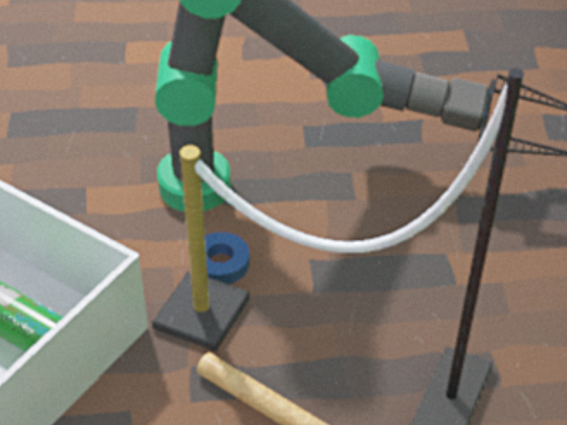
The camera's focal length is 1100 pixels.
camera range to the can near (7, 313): 3.9 ft
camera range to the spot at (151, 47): 5.3 ft
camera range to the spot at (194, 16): 3.9 ft
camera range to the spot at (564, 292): 4.2 ft
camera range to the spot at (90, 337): 3.8 ft
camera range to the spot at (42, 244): 4.1 ft
